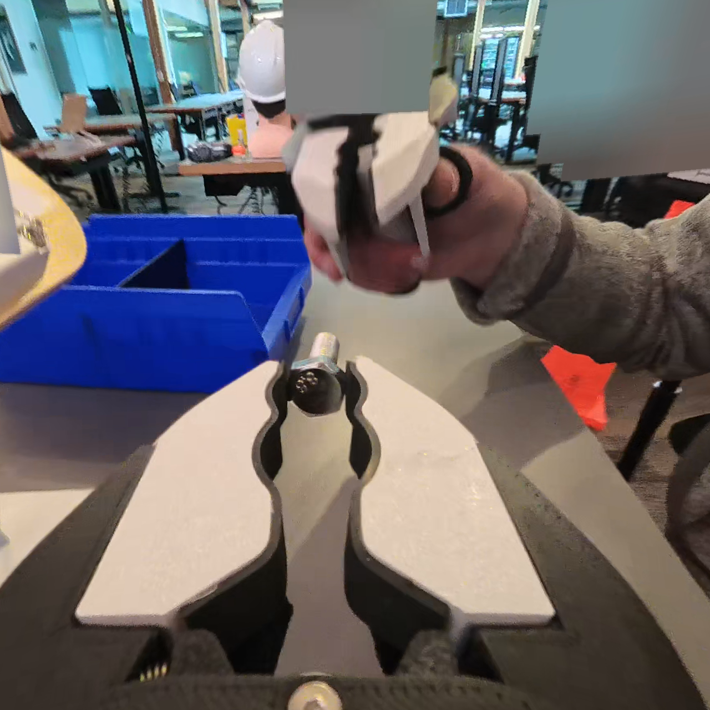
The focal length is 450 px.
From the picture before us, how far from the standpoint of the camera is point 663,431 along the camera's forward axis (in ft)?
5.297

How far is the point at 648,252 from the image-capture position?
42.7 cm

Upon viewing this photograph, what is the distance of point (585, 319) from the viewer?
0.405 meters

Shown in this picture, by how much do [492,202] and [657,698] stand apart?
0.284 metres

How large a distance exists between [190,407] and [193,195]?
198.60 inches

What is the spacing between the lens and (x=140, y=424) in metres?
0.349

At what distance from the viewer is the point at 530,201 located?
322 millimetres

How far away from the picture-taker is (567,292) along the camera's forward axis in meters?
0.376

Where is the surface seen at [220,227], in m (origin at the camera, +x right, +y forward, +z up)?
(-0.156, 0.511, 0.141)

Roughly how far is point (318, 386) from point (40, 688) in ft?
0.296

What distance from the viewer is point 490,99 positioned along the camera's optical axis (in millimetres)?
4807

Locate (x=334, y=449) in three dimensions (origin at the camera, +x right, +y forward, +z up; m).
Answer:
(-0.018, 0.329, -0.072)

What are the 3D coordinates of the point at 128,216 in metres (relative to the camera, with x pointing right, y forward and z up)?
(-0.265, 0.514, 0.157)

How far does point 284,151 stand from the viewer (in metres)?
0.253

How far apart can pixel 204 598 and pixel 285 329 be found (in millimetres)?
353

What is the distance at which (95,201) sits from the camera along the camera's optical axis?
4321mm
